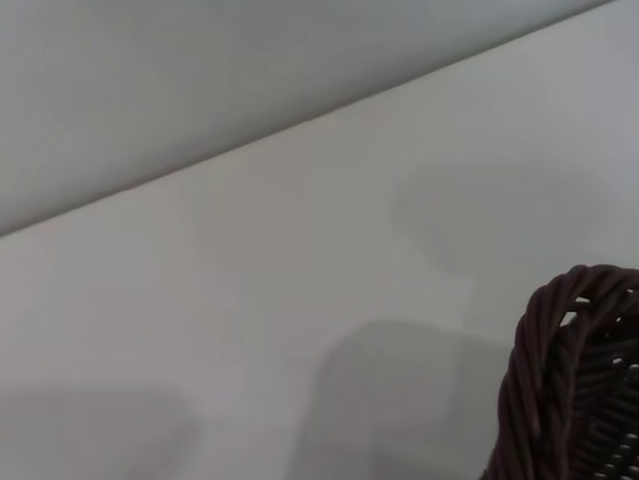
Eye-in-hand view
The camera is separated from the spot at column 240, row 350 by 301 millimeters.
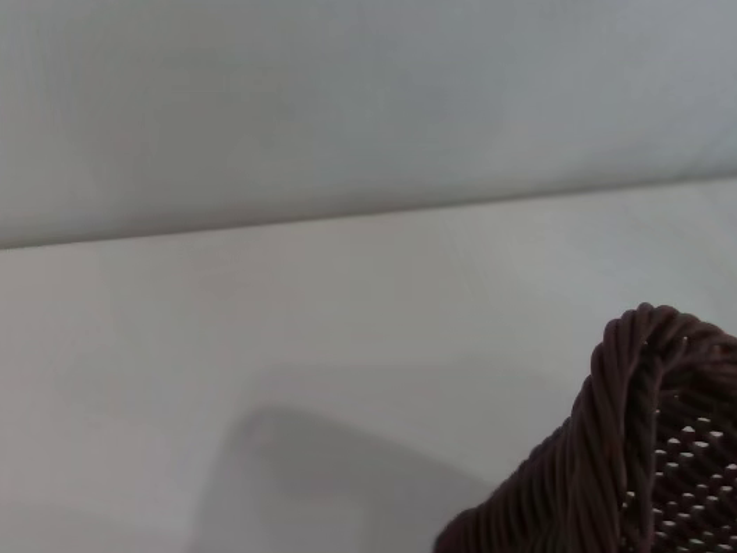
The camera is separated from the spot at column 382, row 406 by 377 millimeters.
